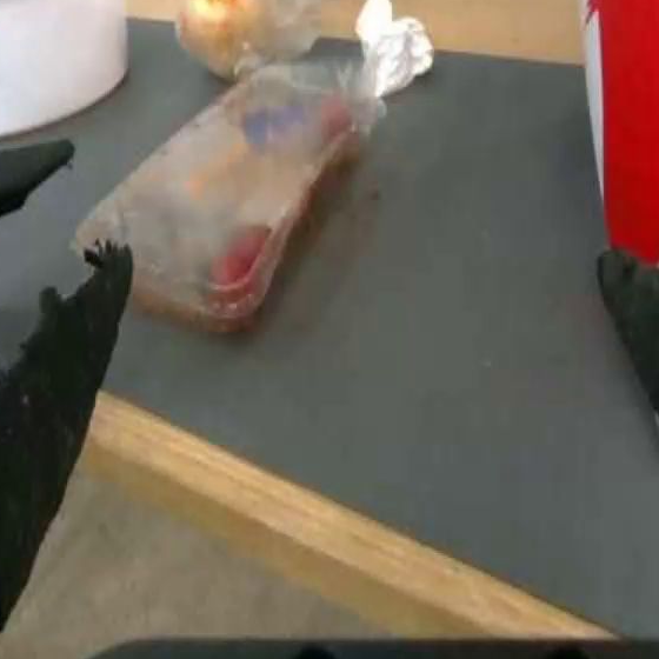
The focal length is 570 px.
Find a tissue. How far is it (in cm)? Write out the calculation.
Location: (398, 44)
Opposite edges: (362, 49), (422, 25)
Size in the image = sqrt((422 - 362)**2 + (49 - 25)**2) = 65 px
True size ~ 5.3 cm
Depth = focal length * true size / size in the image = 570 * 5.3 / 65 = 46.5 cm
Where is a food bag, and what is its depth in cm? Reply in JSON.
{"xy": [205, 214], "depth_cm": 31.0}
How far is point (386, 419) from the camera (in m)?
0.246
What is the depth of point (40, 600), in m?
1.058
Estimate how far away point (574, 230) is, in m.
0.329
